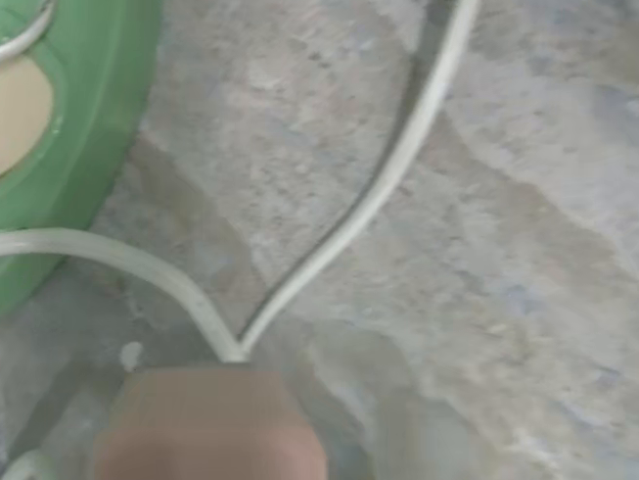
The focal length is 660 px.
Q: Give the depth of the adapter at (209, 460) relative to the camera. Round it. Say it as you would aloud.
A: Seven centimetres.
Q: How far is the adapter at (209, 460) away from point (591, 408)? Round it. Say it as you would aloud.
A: Eleven centimetres.
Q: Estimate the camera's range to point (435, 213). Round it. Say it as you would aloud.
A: Seventeen centimetres.
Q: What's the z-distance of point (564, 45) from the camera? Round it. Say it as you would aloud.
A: Sixteen centimetres.
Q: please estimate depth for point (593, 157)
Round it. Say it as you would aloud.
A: Sixteen centimetres.
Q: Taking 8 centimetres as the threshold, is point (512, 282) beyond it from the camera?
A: Yep.
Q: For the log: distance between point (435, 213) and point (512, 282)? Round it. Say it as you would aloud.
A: Two centimetres.
